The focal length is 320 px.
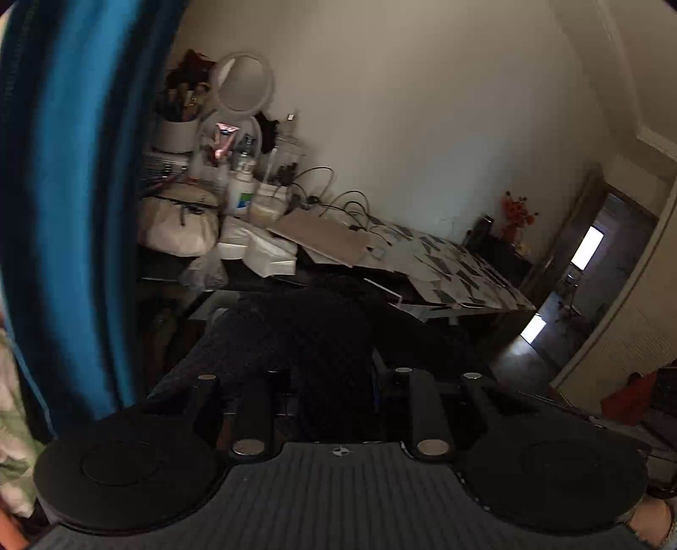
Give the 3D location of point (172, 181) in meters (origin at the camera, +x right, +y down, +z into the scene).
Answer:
(-0.447, -0.262, 0.719)

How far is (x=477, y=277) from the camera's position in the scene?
1383mm

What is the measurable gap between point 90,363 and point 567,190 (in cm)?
289.8

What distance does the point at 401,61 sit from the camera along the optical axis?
42.15 inches

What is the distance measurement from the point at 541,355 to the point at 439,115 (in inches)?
113.11

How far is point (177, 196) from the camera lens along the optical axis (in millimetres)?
669

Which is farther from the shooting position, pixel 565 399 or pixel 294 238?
pixel 565 399

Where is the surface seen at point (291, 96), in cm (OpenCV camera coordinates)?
(-18.1, -67.2, 100.5)

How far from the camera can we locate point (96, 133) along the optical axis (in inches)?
8.92

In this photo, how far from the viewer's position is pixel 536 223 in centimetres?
202.2

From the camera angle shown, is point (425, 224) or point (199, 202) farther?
point (425, 224)

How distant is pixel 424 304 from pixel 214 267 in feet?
1.908

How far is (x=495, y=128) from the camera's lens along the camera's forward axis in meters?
1.422

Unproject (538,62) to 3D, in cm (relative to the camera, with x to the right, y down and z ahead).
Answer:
(116.3, -129.1, 125.2)

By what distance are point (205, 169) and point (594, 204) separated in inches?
122.84

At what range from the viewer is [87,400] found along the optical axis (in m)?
0.404

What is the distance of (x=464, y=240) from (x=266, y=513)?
1902mm

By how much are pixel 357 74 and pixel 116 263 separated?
1107 millimetres

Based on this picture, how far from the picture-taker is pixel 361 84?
1.075 metres

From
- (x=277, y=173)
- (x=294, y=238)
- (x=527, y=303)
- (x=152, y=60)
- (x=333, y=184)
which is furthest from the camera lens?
(x=527, y=303)

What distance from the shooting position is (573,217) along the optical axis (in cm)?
213.7

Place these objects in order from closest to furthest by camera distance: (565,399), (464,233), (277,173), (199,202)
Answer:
(199,202), (277,173), (464,233), (565,399)
